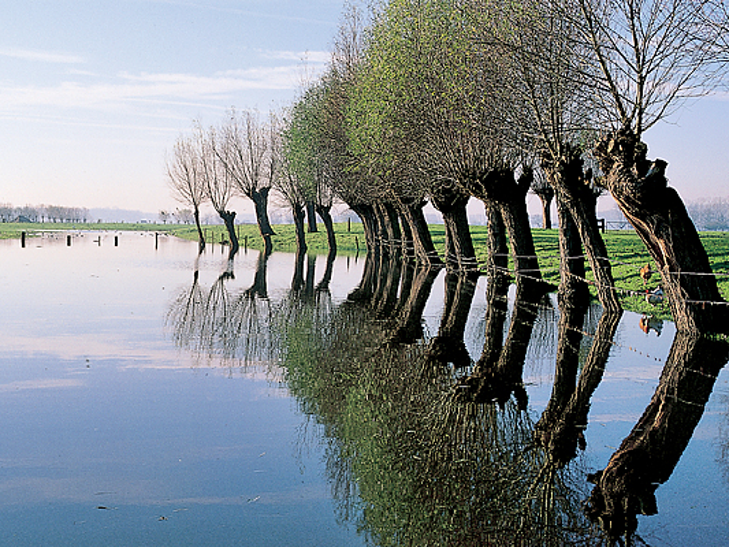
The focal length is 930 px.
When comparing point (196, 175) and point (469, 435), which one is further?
point (196, 175)

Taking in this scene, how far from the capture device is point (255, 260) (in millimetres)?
50395

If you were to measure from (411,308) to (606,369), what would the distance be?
9.30m

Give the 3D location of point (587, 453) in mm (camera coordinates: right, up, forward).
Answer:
(1934, -1565, 8236)

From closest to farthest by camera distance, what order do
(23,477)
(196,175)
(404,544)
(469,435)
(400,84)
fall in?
(404,544)
(23,477)
(469,435)
(400,84)
(196,175)

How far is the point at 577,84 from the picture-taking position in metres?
18.4

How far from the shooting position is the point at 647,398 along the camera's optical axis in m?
11.0

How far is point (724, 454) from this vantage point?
838 centimetres

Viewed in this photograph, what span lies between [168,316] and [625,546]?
14.8 metres

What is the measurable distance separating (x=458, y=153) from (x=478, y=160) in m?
0.80

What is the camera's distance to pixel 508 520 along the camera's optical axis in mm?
6285

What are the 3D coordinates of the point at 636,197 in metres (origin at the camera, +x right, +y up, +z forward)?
(4.56, 1.27, 15.93)

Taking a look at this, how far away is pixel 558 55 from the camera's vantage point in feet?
63.1

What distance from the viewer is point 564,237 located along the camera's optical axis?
2299 centimetres

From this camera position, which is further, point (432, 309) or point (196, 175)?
point (196, 175)

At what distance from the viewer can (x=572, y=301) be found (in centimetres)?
2221

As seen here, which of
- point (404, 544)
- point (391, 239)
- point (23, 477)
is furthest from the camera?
point (391, 239)

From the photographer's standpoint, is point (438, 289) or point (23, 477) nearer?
point (23, 477)

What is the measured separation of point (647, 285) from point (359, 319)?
8198mm

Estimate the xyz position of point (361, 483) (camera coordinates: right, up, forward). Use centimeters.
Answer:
(-2, -162, 721)

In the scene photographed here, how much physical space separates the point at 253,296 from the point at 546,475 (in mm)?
18769

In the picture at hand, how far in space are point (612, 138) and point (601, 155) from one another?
0.35 m

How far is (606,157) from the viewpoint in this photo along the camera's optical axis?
16205mm
